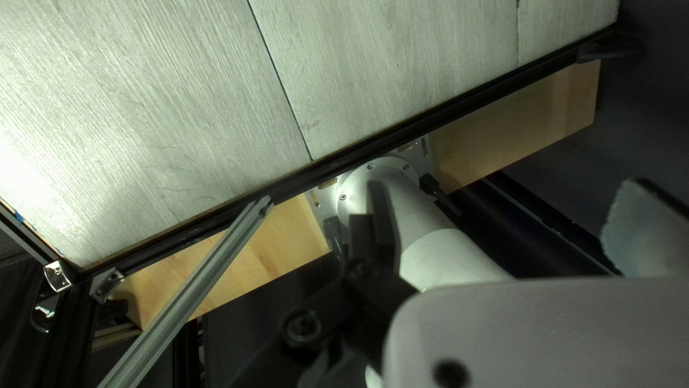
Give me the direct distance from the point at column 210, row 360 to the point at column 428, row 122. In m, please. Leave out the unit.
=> 0.665
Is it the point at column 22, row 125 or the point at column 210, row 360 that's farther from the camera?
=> point at column 210, row 360
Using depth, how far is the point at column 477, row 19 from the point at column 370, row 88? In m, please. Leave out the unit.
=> 0.152
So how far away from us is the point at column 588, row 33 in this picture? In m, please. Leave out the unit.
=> 0.534
